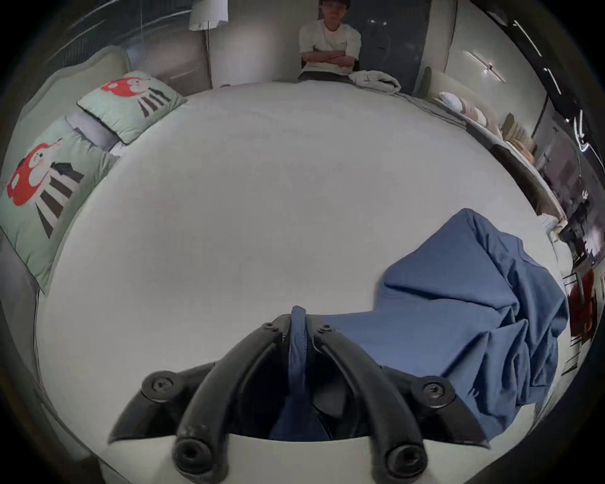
From the camera's point of view, how much farther is point <411, 170> than point <226, 252>?
(A) 8.0 cm (B) 4.1 cm (C) 15.7 cm
Answer: A
What's the distance from my viewpoint to point <259, 232>?
(A) 16.7 cm (B) 7.6 cm (C) 3.5 cm (D) 36.4 cm
Answer: A
So how far is point <390, 336> from point <295, 272>?
(A) 2.5 cm (B) 9.6 cm (C) 4.9 cm
Answer: B
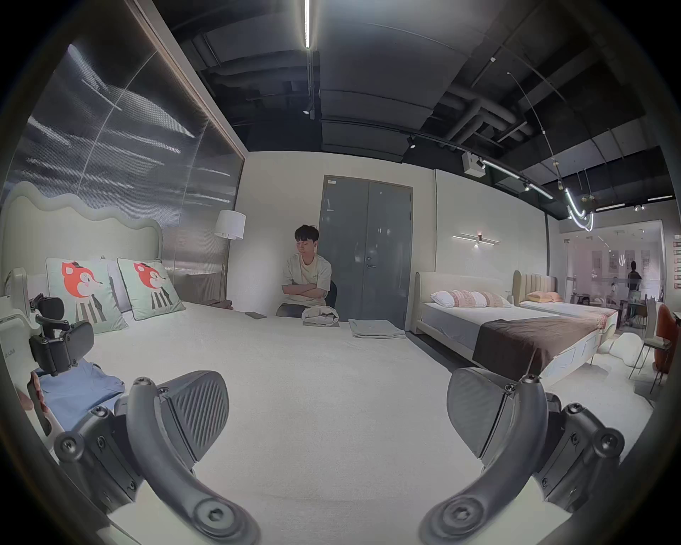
From the camera's point of view, how much farther is point <239, 169> than point <252, 342>?
(A) 191.1 cm (B) 270.6 cm
Answer: A
What's the distance from my viewpoint to point <416, 176>?
(A) 128.3 cm (B) 455.5 cm (C) 195.8 cm (D) 298.6 cm
Answer: D
So how far is point <493, 296> from point <436, 135>?
(A) 64.7 cm (B) 138.0 cm (C) 294.3 cm (D) 30.3 cm
Answer: C
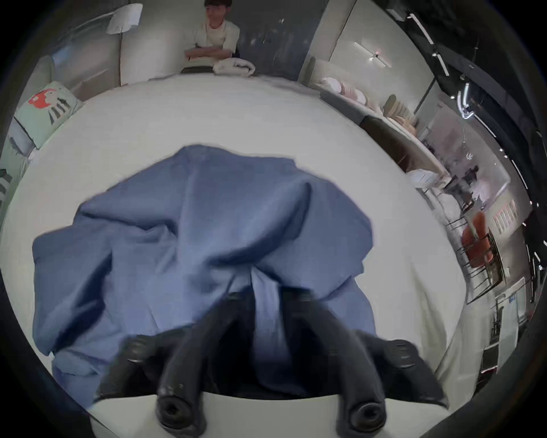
From the camera's point of view, how much farther is point <372, 110> than point <409, 215>?
(A) 412.2 cm (B) 119.8 cm (C) 273.0 cm (D) 180.8 cm
Answer: D
What's the distance from my viewpoint to point <351, 131>?
(A) 30.4 cm (B) 18.4 cm (C) 50.3 cm (D) 83.1 cm
Answer: C
So how far is point <409, 215> from point <355, 131>?
(A) 14.8 cm (B) 40.8 cm (C) 24.6 cm
Answer: B
